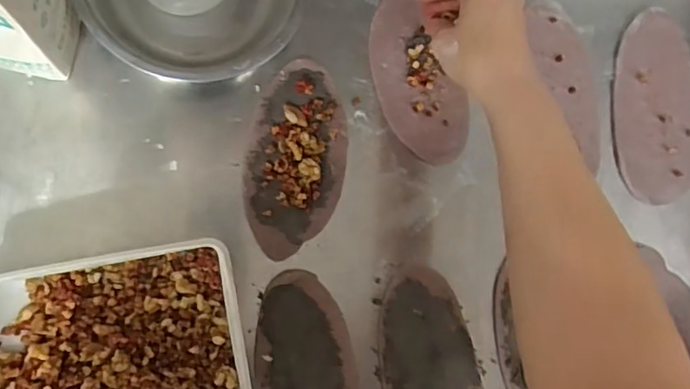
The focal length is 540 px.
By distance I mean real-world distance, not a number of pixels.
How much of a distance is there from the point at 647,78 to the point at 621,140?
0.062 metres

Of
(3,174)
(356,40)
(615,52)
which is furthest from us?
(615,52)

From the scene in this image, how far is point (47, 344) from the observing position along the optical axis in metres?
0.397

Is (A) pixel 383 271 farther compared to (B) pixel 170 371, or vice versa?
(A) pixel 383 271

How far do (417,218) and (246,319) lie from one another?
7.06 inches

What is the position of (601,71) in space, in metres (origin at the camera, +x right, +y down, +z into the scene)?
(0.240, -0.117, 0.547)

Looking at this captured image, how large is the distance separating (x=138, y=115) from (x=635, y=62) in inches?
18.33

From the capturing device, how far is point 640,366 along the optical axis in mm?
291

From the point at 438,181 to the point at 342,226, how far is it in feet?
0.320

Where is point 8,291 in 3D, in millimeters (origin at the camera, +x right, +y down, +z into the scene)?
(-269, 77, 400)

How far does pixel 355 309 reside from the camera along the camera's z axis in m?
0.484

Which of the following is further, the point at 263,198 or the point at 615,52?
the point at 615,52

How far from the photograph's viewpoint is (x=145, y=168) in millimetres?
442

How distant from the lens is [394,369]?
48.8cm

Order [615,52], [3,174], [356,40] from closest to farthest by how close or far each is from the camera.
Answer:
1. [3,174]
2. [356,40]
3. [615,52]

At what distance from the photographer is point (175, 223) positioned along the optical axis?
45.0 centimetres

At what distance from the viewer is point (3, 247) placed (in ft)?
1.333

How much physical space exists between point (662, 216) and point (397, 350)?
0.291m

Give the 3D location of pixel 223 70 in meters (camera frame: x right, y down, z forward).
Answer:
(-0.095, -0.095, 0.406)

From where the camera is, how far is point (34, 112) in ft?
1.378

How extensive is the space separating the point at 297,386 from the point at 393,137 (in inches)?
9.27

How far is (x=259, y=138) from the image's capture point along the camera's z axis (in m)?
0.460
